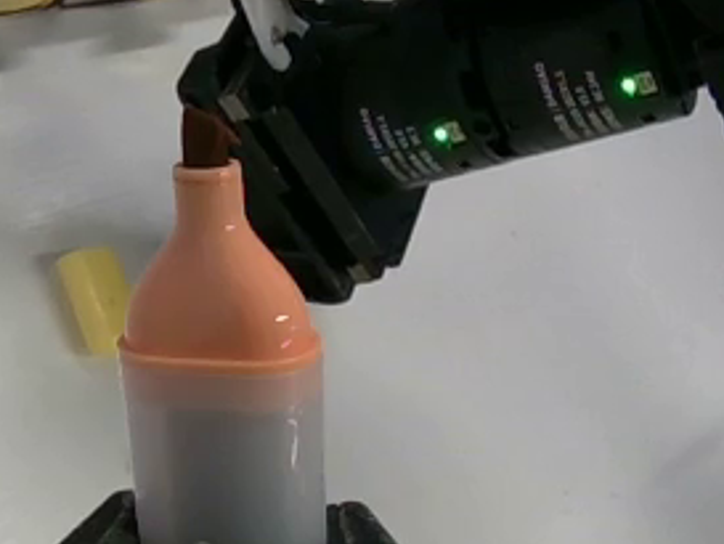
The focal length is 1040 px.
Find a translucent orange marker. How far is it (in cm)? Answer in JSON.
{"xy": [224, 343], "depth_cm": 11.3}
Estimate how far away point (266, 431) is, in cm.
11.6
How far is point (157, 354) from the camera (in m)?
0.115
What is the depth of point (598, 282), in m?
0.579
